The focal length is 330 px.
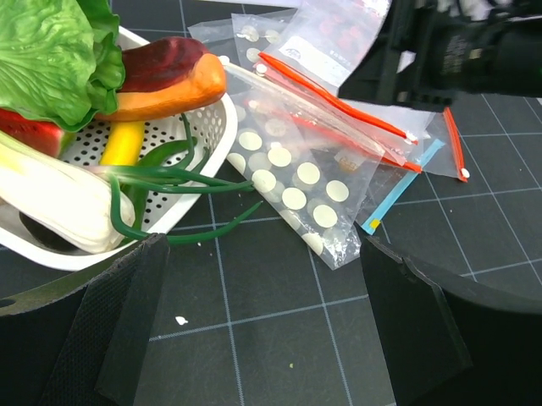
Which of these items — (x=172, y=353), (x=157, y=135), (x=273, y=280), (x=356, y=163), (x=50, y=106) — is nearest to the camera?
(x=50, y=106)

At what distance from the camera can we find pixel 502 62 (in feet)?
0.791

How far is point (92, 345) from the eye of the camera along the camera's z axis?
0.087 metres

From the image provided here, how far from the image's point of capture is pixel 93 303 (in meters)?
0.087

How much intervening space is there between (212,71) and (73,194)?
0.506ft

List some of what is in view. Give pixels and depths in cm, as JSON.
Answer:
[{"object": "white basket", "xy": [207, 127], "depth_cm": 38.3}]

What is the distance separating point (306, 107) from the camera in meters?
0.477

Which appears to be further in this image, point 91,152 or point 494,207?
point 494,207

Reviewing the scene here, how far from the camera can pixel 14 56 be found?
259 mm

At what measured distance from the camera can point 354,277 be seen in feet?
1.253

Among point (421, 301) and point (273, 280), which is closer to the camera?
point (421, 301)

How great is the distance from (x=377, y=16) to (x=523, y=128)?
1.092 feet

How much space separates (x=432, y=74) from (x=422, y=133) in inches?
9.11

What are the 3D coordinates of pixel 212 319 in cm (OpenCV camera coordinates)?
(-5.9, 11.3, 32.6)

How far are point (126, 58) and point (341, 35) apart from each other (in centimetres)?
36.8

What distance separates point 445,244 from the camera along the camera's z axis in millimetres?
432

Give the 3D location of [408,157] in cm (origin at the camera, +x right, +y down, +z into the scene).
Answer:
(19.1, -6.6, 46.3)

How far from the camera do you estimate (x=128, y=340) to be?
109mm
